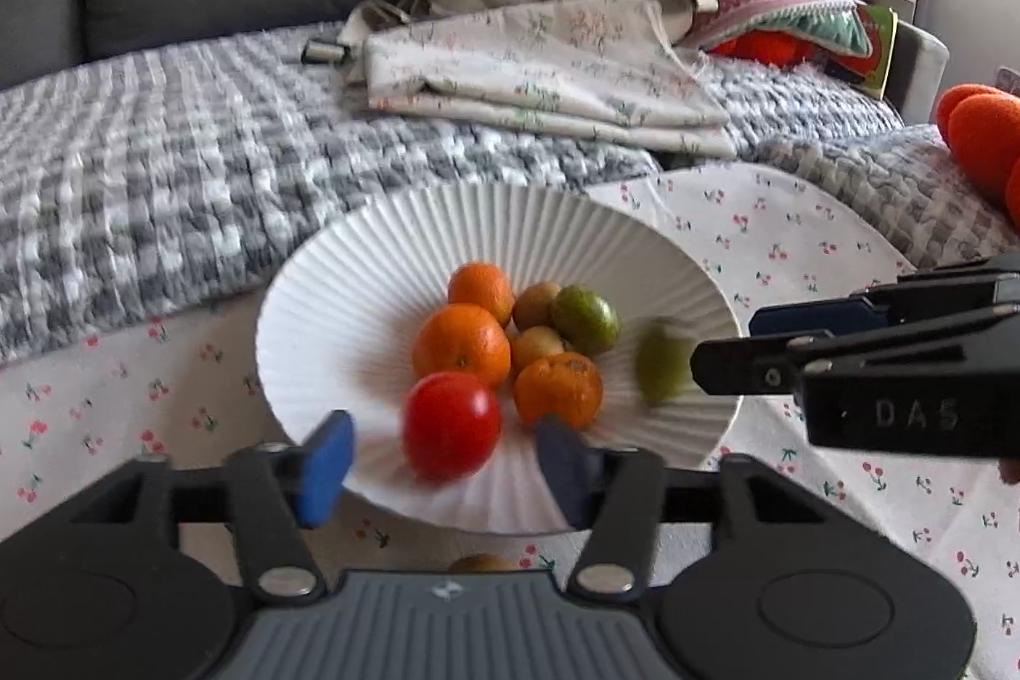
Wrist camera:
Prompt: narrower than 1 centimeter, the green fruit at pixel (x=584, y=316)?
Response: no

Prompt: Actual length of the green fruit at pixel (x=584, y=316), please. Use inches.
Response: ~1.4 inches

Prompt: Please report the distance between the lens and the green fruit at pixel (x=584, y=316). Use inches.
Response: ~9.3 inches

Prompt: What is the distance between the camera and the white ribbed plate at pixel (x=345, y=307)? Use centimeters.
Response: ~25.8 centimeters

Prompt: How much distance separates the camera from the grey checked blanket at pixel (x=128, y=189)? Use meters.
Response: ~0.283 meters

